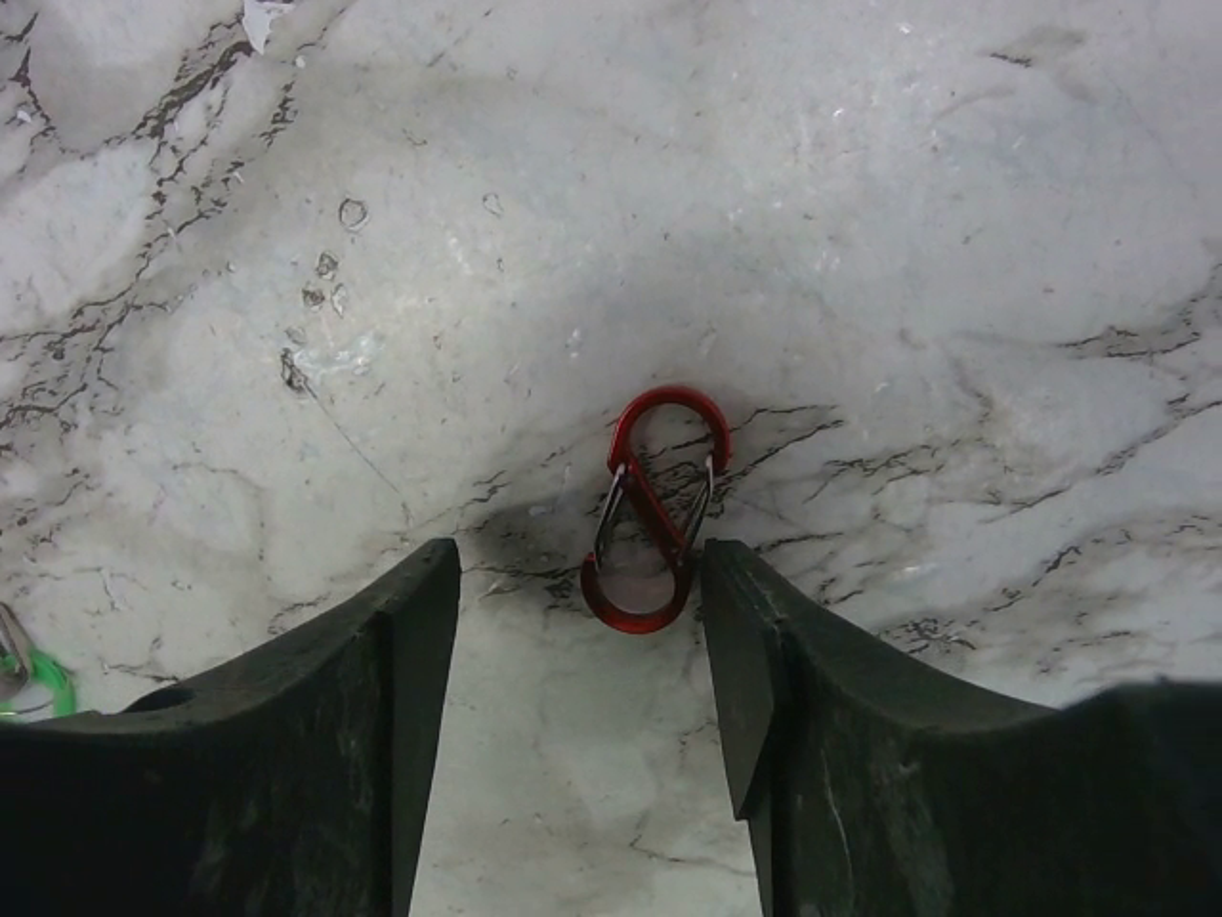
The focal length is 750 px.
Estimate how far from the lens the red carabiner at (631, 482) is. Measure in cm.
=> 14.9 centimeters
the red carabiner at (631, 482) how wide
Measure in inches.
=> 0.8 inches
